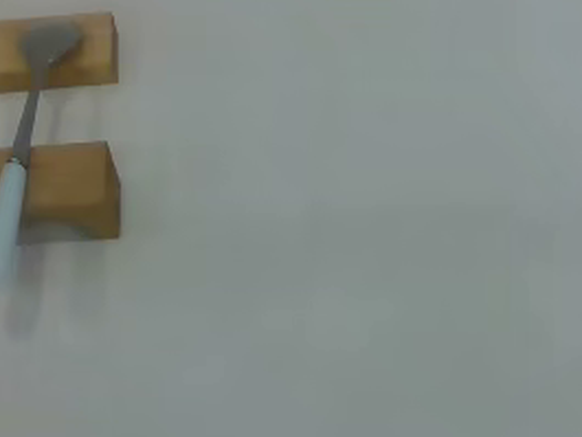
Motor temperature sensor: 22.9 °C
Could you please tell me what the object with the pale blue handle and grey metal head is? It looks like a metal utensil, such as a spoon.
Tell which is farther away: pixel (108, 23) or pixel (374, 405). Pixel (108, 23).
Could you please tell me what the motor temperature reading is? 22.9 °C
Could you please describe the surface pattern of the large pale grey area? It is plain and smooth, with only faint reflections and shadows.
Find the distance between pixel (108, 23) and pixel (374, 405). 21.6 centimetres.
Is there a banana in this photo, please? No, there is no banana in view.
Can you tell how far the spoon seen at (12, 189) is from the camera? 52.6 centimetres.
